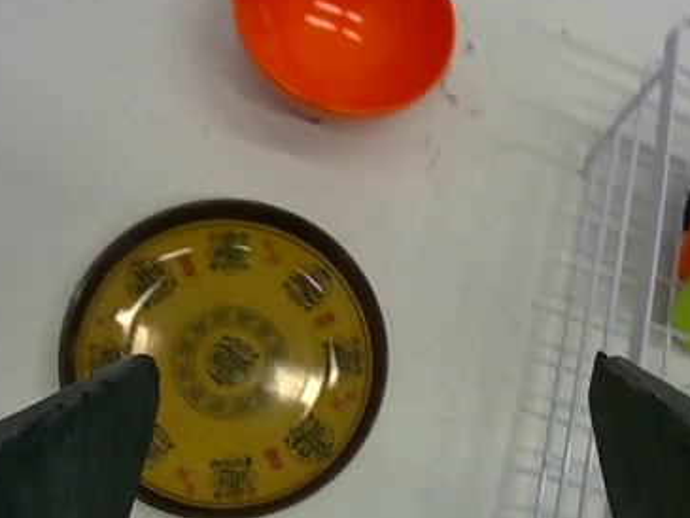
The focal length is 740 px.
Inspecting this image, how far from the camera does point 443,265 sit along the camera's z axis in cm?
40.4

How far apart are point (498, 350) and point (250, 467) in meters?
0.145

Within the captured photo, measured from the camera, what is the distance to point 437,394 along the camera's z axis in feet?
1.260

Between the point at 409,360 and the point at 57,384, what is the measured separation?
17.0 centimetres

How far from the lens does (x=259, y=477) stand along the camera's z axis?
1.146 feet

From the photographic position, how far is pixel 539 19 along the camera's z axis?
46.1 centimetres

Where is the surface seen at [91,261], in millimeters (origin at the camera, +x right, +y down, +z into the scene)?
(-121, 2, 364)

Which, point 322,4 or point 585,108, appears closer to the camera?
point 322,4

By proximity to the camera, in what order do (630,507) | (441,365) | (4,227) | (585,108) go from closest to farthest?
(630,507)
(4,227)
(441,365)
(585,108)

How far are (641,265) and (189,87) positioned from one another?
0.279 metres

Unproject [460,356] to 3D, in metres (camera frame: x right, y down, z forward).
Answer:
(0.062, 0.052, 0.392)

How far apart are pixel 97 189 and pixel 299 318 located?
117mm

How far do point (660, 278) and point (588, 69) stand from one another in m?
0.141

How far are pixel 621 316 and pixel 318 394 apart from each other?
0.186 meters

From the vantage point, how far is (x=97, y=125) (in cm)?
38.1

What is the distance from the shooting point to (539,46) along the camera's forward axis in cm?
45.6

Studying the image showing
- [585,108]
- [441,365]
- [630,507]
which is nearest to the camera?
[630,507]

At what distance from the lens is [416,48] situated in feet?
1.279

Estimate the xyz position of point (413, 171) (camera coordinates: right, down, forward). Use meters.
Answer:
(0.039, -0.049, 0.414)

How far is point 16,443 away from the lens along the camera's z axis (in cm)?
9.9

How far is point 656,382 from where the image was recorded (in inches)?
4.90

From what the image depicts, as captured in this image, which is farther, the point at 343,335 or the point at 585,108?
the point at 585,108
